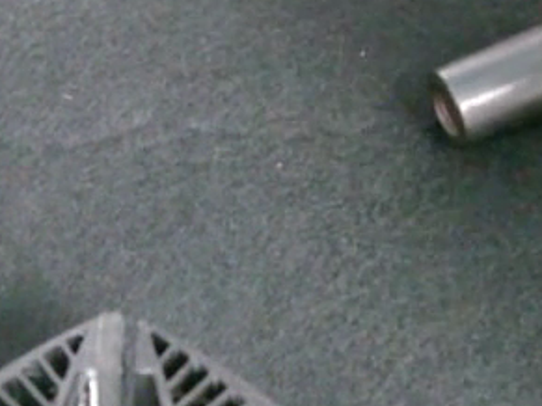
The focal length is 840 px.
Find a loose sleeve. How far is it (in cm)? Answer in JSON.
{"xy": [526, 73], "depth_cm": 17.1}
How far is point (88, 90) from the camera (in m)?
0.212
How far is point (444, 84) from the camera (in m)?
0.174
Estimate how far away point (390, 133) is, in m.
0.188
